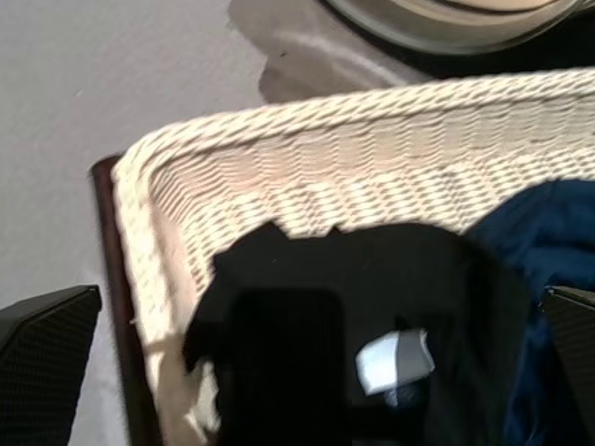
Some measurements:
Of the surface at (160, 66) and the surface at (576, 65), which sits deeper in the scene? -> The surface at (160, 66).
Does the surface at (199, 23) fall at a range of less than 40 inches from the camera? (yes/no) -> Yes.
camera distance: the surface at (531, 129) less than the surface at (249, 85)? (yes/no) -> Yes.
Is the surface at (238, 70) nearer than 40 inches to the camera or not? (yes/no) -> Yes.
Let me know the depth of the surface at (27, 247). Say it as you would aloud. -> Twenty-five inches.
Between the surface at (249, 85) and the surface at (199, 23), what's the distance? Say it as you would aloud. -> Five inches.
